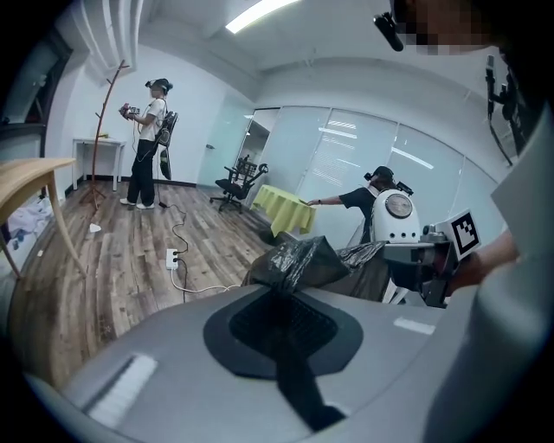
Can you tell me which is farther away, the surface at x=215, y=114 or the surface at x=221, y=275? Answer in JSON. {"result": "surface at x=215, y=114"}
I want to know how far the surface at x=266, y=196 is from the surface at x=180, y=147. I need it in m. Answer in JSON. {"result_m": 2.31}
what depth is the surface at x=266, y=196 at
I need it in m. Answer in JSON. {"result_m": 1.56}
Is the surface at x=371, y=163 nearer the camera than the surface at x=180, y=147 is? Answer in JSON. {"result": true}
Check which of the surface at x=197, y=157 and the surface at x=341, y=182 is farther from the camera. Answer in JSON. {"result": "surface at x=197, y=157"}
In the actual world, the surface at x=341, y=182 is how far from the surface at x=221, y=275, in m? Answer in JSON. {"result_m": 2.01}
